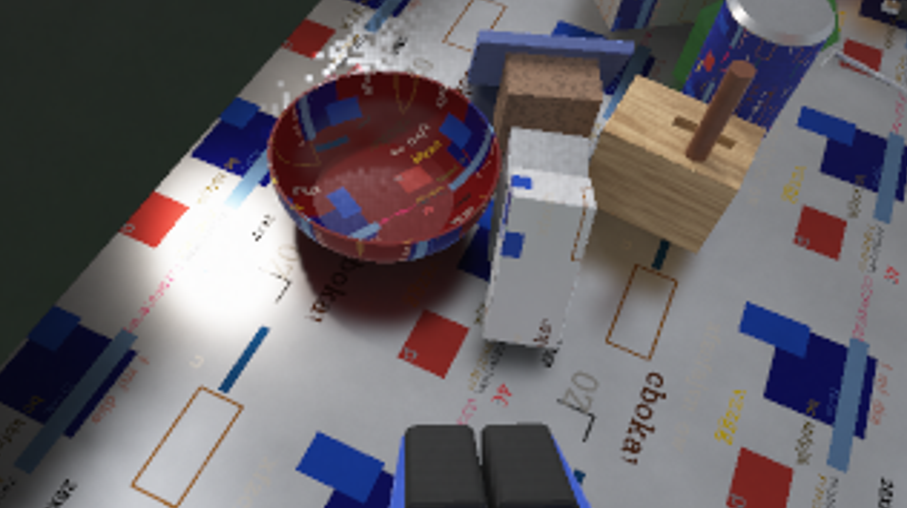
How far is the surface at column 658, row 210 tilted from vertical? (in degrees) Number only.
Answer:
0
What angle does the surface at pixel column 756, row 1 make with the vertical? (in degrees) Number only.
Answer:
89
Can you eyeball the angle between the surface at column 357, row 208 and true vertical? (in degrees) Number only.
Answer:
90
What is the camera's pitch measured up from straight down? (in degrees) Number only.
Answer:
36
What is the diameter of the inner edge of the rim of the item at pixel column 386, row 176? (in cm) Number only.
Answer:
14.2
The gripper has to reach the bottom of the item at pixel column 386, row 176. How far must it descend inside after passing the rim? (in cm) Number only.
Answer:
4.2
